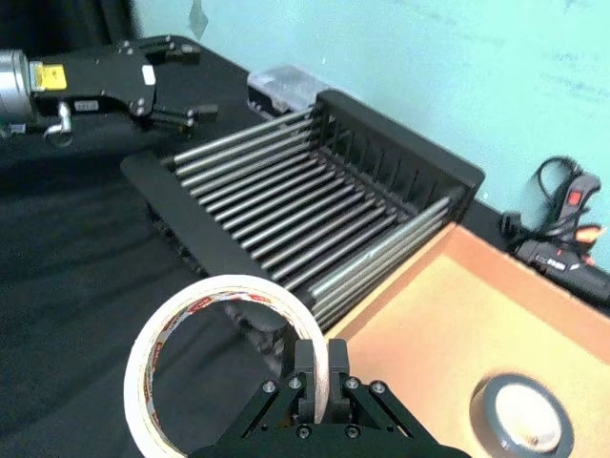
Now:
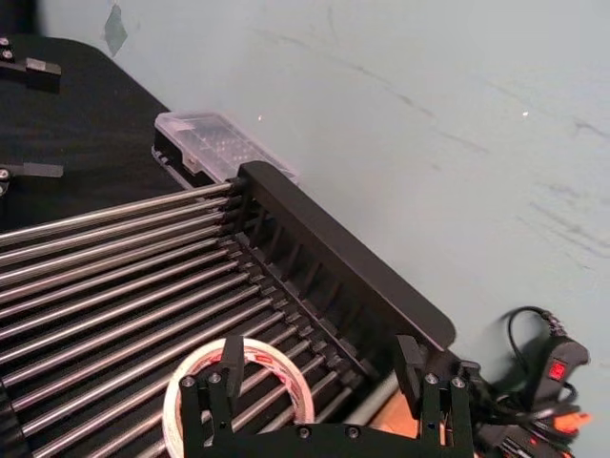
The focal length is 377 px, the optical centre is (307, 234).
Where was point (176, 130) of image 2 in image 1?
[264, 82]
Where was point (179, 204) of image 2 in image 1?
[281, 126]
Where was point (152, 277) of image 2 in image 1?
[270, 180]
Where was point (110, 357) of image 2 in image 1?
[257, 222]
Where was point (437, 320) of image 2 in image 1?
[471, 169]
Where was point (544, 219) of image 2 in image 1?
[554, 84]
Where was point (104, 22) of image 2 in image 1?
[188, 13]
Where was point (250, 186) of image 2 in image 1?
[326, 107]
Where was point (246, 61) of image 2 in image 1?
[307, 16]
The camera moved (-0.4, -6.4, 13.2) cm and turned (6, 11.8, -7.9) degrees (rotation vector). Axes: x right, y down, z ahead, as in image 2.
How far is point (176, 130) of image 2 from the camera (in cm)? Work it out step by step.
In image 1: (264, 82)
Lens distortion: small
Corrected for the turn = (264, 82) rotated by (-6, -11.8, 7.9) degrees = (205, 111)
Shift in x = 205 - 176 = 29 px
Pixels from centre = 205 - 307 = -102 px
Depth = (focal length * move right - pixels from centre * move ahead) / shift = (377 * (-0.4) - (-102) * 13.2) / 29 = (-150.8 - (-1346.4)) / 29 = 1195.6 / 29 = 41.2 cm
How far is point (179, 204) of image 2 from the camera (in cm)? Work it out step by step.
In image 1: (281, 126)
Lens distortion: small
Corrected for the turn = (281, 126) rotated by (-6, -11.8, 7.9) degrees = (215, 157)
Shift in y = 157 - 204 = -47 px
Pixels from centre = 157 - 234 = -77 px
Depth = (focal length * move down - pixels from centre * move ahead) / shift = (377 * (-6.4) - (-77) * 13.2) / (-47) = (-2412.8 - (-1016.4)) / (-47) = -1396.4 / (-47) = 29.7 cm
